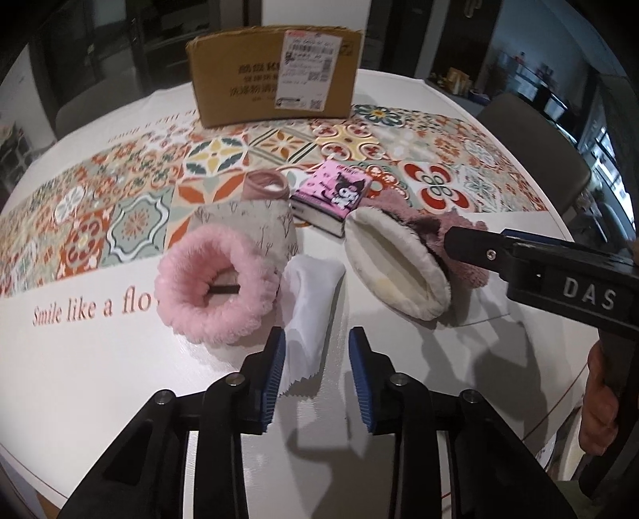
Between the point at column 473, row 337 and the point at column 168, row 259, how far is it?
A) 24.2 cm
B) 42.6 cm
A
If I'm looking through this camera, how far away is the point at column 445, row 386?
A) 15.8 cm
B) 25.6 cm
A
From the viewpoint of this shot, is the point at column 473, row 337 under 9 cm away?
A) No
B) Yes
A
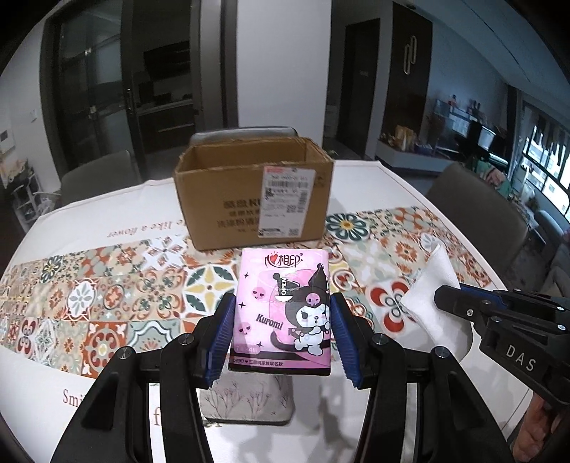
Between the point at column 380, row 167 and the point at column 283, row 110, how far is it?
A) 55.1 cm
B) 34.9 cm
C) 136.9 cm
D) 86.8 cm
D
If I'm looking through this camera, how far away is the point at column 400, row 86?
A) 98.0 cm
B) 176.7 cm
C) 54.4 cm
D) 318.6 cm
B
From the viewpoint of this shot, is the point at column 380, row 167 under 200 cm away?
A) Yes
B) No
A
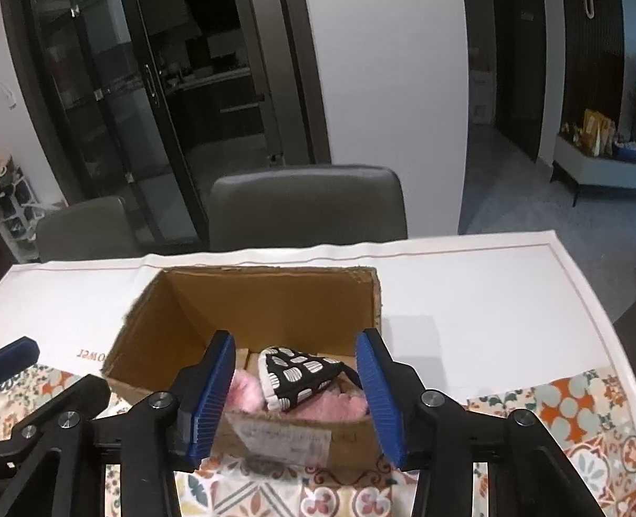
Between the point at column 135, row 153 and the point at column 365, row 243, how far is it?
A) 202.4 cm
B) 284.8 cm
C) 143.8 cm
C
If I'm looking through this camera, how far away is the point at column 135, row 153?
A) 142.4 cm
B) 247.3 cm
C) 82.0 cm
A
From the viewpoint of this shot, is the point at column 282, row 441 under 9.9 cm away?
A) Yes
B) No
B
